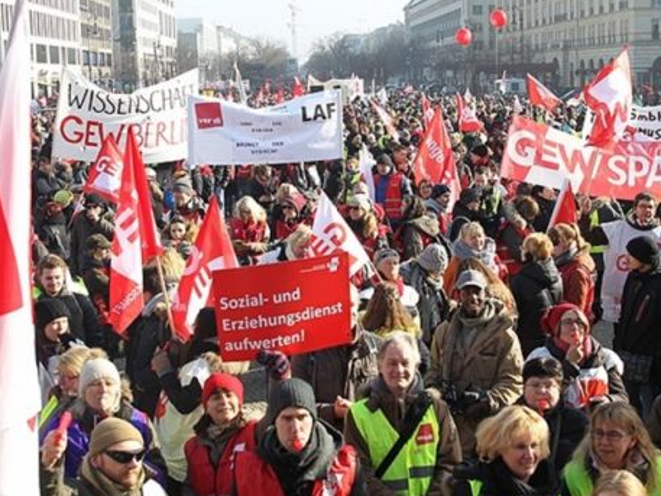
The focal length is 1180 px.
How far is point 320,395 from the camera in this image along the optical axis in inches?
234

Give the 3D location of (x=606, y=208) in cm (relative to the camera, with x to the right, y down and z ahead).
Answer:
(255, -36, 1081)

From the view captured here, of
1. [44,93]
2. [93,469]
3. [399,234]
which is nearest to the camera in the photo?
[93,469]

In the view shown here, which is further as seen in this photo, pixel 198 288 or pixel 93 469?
pixel 198 288

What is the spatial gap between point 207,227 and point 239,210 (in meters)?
3.08

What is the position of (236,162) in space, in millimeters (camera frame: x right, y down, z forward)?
(-940, -855, 11890)

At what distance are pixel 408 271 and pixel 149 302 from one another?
177cm

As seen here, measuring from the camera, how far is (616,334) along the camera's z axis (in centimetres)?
703

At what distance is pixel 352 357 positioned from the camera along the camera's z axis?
19.5 feet

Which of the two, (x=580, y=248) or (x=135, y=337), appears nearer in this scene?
(x=135, y=337)

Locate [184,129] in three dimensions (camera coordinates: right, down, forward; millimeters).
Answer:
(-1500, -1220, 12228)

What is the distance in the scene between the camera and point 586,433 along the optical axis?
4.62 meters

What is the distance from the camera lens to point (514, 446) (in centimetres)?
419

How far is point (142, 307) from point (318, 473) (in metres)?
3.16

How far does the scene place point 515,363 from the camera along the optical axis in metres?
5.68

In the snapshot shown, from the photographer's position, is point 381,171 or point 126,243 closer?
point 126,243

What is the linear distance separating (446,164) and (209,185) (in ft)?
13.7

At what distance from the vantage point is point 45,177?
49.3ft

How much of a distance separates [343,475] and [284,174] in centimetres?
1304

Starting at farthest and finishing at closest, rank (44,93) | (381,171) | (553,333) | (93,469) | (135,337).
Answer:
(44,93) → (381,171) → (135,337) → (553,333) → (93,469)

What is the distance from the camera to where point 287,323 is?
573 centimetres

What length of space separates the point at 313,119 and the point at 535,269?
16.2ft

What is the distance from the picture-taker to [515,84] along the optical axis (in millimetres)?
77781
